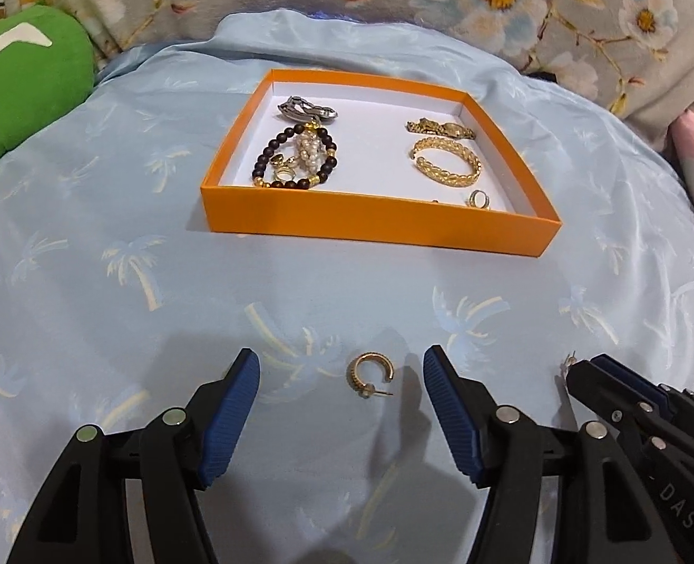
Input: Could you tell me how far apart point x=475, y=60 and point x=531, y=205 really are (centimetres)? Roughly is fine. Digits only.
Output: 29
Input: Along the optical axis, what's the offset from point x=531, y=205 to point x=586, y=144 (centimetres)? Roughly is fine. Digits only.
Output: 11
Input: If you measured from the camera, would point x=429, y=340 or point x=160, y=157 be closer?
Output: point x=429, y=340
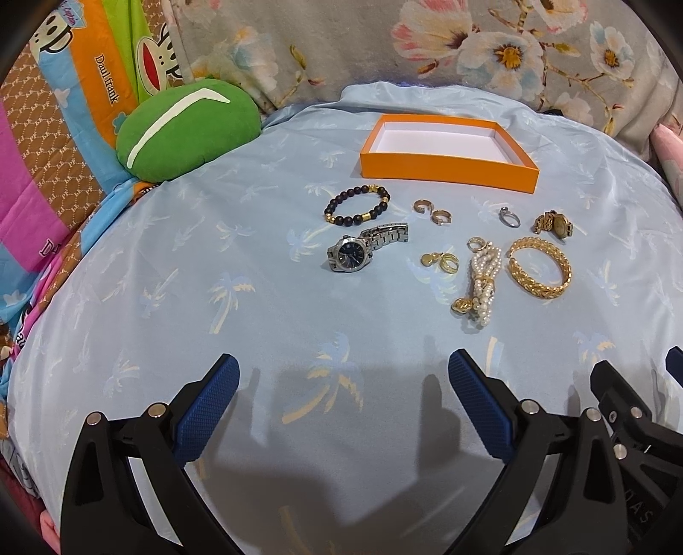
Input: Could you tell me how far apart point x=283, y=92 and point x=255, y=296 really are (centimetres)? Roughly is fine. Digits only.
Output: 58
Input: If you measured from the camera, would point x=283, y=92 or point x=477, y=153 be closer?
Output: point x=477, y=153
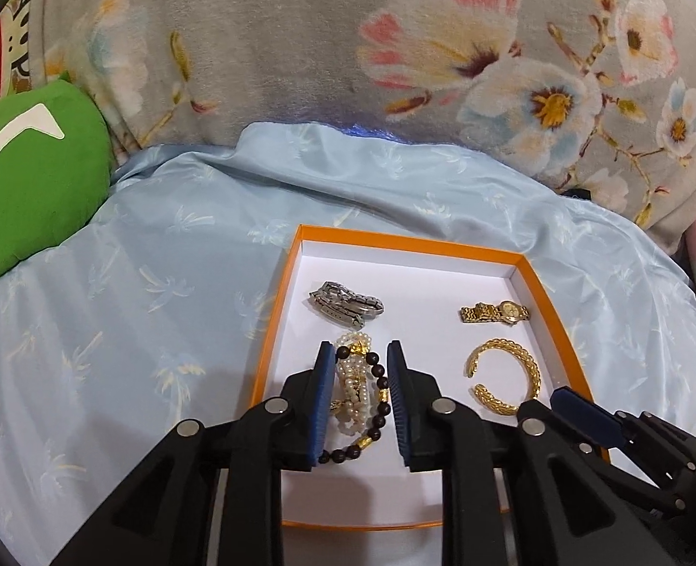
Input: Could you tell me how far apart point x=286, y=273 and point x=108, y=305 really are (centimetres)? Roughly is fine. Digits only.
Output: 15
Input: If you measured from the camera, would point x=588, y=163 or point x=403, y=510 be closer?
Output: point x=403, y=510
